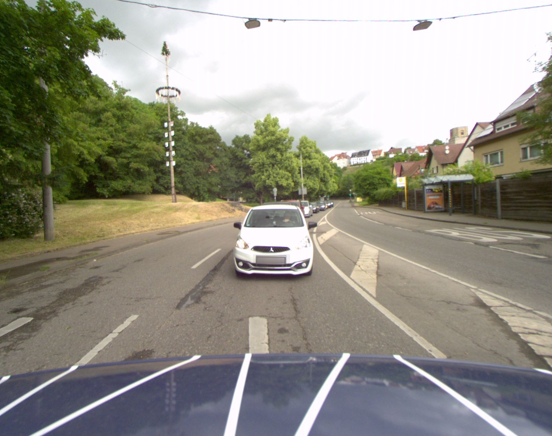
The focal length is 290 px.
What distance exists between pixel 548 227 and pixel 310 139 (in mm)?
53077

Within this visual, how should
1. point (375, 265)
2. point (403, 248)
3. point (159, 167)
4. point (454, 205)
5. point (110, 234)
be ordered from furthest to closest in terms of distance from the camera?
1. point (159, 167)
2. point (454, 205)
3. point (110, 234)
4. point (403, 248)
5. point (375, 265)

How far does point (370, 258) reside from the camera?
8.22 metres

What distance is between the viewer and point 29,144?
22.5 ft

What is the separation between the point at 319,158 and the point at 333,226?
4596 cm

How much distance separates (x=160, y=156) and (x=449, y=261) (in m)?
43.1

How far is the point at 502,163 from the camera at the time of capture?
2983cm

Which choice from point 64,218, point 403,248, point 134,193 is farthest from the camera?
point 134,193

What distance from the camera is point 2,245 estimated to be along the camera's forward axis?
966cm

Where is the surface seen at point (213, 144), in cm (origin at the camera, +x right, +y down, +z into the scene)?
(-1382, -1599, 6110)

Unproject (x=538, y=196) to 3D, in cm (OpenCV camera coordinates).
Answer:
(1137, -95, 1386)

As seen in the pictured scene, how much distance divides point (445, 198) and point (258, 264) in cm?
2325

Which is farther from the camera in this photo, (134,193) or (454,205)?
(134,193)

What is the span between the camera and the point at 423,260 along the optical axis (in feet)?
26.7

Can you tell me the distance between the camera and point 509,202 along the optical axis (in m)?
15.5

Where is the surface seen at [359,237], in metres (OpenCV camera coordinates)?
(3.42, 0.82, 12.61)

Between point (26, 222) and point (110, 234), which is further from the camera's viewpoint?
point (110, 234)

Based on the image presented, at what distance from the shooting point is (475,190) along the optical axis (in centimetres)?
1974

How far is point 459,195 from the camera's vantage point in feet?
74.4

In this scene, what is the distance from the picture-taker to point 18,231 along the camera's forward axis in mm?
10349

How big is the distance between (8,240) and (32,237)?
2.32 feet

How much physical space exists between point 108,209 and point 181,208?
627cm

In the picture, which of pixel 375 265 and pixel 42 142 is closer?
pixel 375 265
